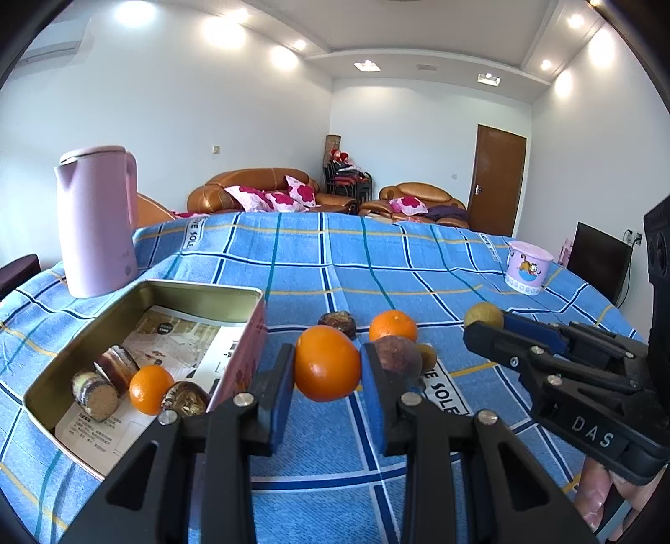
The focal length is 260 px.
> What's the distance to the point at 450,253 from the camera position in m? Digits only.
0.466
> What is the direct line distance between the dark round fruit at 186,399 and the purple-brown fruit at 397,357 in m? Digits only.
0.142
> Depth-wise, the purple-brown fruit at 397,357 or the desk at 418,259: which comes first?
purple-brown fruit
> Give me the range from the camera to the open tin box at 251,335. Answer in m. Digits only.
0.184
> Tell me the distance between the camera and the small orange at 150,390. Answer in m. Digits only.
0.130
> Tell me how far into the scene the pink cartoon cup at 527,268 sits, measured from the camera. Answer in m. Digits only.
0.368
